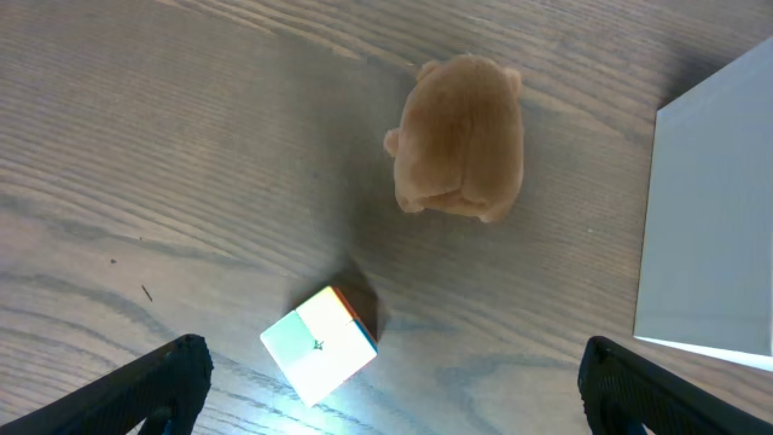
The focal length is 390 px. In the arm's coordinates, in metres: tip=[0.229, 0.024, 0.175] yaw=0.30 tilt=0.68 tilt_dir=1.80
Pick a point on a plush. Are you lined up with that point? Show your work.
Plush: at (454, 145)
Going straight down, the gripper lands at: (372, 325)
Gap right in the picture: about 0.045 m
Gap up in the picture: about 0.104 m
Picture right, in the arm's axes = (cos(yaw), sin(yaw)) = (cos(0.30), sin(0.30)) = (0.955, 0.296)
Picture up, in the arm's axes = (-sin(yaw), cos(yaw)) = (-0.296, 0.955)
Move = gap right * picture right + gap up * picture up = 0.045 * (0.955, 0.296) + 0.104 * (-0.296, 0.955) = (0.012, 0.113) m
New position = tip + move = (0.229, 0.024) + (0.012, 0.113) = (0.241, 0.137) m
Length of the move = sqrt(0.012^2 + 0.113^2) = 0.114 m
Lined up (within 0.02 m)? 0.114 >= 0.02, so no
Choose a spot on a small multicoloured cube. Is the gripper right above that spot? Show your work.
Small multicoloured cube: at (320, 344)
Going straight down, the gripper lands at: (372, 325)
Gap right in the picture: about -0.030 m
Gap up in the picture: about -0.010 m
Picture right, in the arm's axes = (cos(yaw), sin(yaw)) = (cos(0.30), sin(0.30)) = (0.955, 0.296)
Picture up, in the arm's axes = (-sin(yaw), cos(yaw)) = (-0.296, 0.955)
Move = gap right * picture right + gap up * picture up = -0.030 * (0.955, 0.296) + (-0.010) * (-0.296, 0.955) = (-0.026, -0.018) m
New position = tip + move = (0.229, 0.024) + (-0.026, -0.018) = (0.203, 0.006) m
Length of the move = sqrt((-0.026)^2 + (-0.018)^2) = 0.032 m
Lined up (within 0.02 m)? 0.032 >= 0.02, so no
